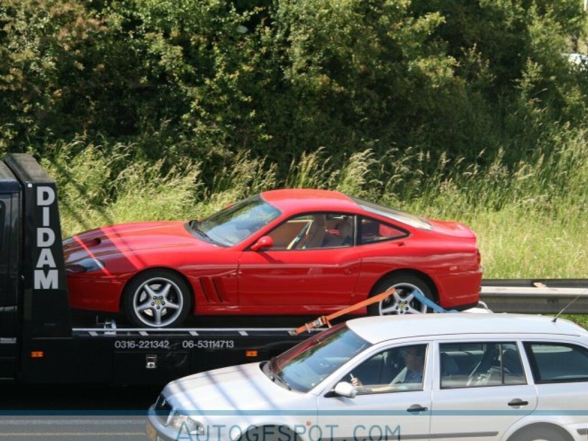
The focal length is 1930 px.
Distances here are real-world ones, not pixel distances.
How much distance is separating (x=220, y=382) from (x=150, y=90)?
21.0 m

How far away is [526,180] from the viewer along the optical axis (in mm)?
37711

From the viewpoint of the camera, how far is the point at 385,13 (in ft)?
124

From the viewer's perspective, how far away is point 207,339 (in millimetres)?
17463

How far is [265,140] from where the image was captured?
118ft

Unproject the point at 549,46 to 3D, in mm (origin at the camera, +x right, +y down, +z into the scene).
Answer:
(5734, -3896, 43287)

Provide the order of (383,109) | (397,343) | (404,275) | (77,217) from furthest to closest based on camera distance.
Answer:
(383,109), (77,217), (404,275), (397,343)

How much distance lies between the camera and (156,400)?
59.9 ft

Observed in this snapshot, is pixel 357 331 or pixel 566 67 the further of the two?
pixel 566 67

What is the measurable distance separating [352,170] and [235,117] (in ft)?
7.74

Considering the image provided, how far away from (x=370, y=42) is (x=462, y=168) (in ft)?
11.5

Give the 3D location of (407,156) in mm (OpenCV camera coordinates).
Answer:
(2224, -1264, 37980)

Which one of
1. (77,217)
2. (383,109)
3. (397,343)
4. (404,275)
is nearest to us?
(397,343)

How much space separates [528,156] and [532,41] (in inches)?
189

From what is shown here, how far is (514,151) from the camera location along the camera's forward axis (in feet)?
130

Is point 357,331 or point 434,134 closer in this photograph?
point 357,331

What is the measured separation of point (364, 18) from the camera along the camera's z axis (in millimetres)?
37449

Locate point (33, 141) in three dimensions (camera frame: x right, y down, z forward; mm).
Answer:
(-4583, -1396, 34005)

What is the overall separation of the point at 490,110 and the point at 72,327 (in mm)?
25931

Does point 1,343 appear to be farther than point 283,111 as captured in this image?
No

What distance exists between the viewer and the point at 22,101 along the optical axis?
33.9 meters

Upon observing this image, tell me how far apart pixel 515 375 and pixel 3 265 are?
4.64 meters

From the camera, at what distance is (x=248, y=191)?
114 ft
